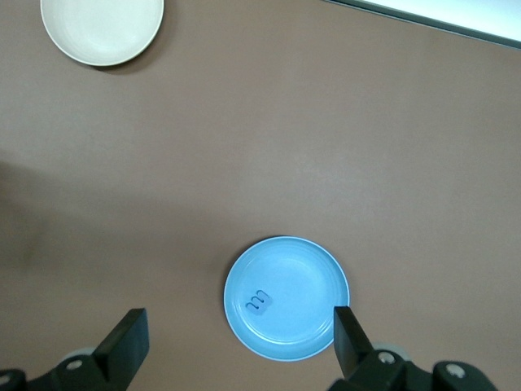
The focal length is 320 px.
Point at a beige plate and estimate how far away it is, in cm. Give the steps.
Pixel: (102, 28)
Endpoints: (47, 33), (157, 33)
Apparent span = 157 - 47 = 110 px
Real span ~ 17.7 cm
Depth = focal length * real span / apparent span = 320 * 17.7 / 110 = 51.5 cm
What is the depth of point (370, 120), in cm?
51.4
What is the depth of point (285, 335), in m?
0.51
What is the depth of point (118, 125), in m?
0.52
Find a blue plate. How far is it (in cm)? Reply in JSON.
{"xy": [301, 327], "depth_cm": 50.7}
